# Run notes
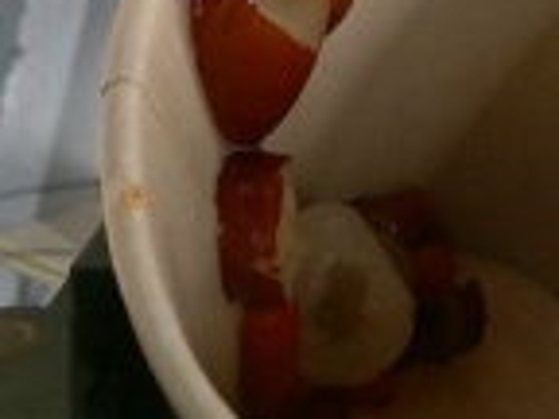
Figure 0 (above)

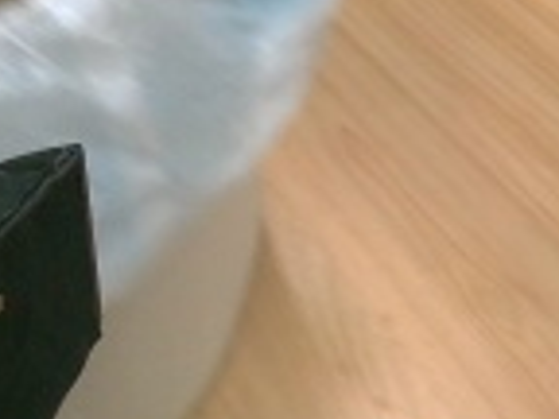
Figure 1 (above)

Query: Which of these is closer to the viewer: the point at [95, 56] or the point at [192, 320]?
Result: The point at [95, 56].
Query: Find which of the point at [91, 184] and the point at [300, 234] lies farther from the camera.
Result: The point at [300, 234].
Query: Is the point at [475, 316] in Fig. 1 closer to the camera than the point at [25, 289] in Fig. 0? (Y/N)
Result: Y.
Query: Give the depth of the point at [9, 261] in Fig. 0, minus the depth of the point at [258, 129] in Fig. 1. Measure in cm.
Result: 149 centimeters.
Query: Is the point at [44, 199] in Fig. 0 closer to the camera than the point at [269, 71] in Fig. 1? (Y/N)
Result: N.
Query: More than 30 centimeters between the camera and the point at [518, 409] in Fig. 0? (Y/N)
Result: N.
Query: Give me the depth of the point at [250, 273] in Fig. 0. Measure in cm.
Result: Approximately 9 centimeters.
